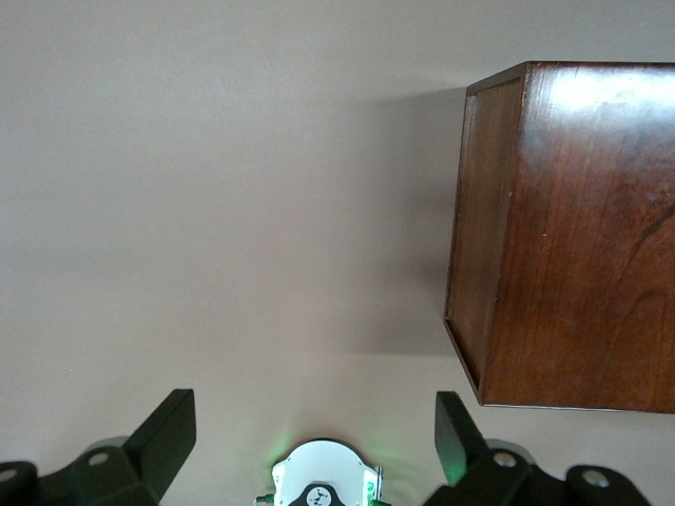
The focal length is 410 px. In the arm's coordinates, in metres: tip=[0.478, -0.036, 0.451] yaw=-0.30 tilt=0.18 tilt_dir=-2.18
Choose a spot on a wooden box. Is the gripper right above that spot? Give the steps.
Wooden box: at (570, 233)
Going straight down, the gripper lands at: (350, 220)
Gap right in the picture ≈ 0.214 m
Gap up in the picture ≈ 0.021 m (measured parallel to the ground, though from here the point appears below the landing spot)
Picture right, in the arm's axes = (cos(yaw), sin(yaw)) = (cos(-0.30), sin(-0.30)) = (0.955, -0.296)
Picture up, in the arm's axes = (-sin(yaw), cos(yaw)) = (0.296, 0.955)
Move = gap right × picture right + gap up × picture up = 0.214 × (0.955, -0.296) + 0.021 × (0.296, 0.955) = (0.211, -0.043) m
Goal = tip + move = (0.478, -0.036) + (0.211, -0.043) = (0.689, -0.079) m
Distance to move = √(0.211² + (-0.043)²) = 0.215 m
Lined up (within 0.02 m)? 0.215 ≥ 0.02, so no
